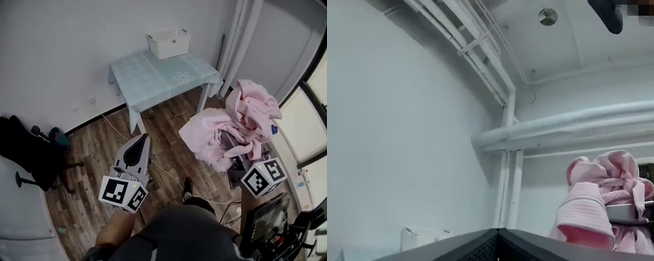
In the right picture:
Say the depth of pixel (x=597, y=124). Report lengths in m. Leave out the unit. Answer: 1.054
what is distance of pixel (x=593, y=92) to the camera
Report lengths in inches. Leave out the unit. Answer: 62.8
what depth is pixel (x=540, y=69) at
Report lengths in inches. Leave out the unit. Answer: 83.0
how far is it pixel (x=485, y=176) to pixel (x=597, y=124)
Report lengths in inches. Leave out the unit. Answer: 56.4
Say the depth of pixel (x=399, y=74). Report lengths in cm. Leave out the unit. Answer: 113.8
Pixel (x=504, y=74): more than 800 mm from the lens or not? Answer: Yes
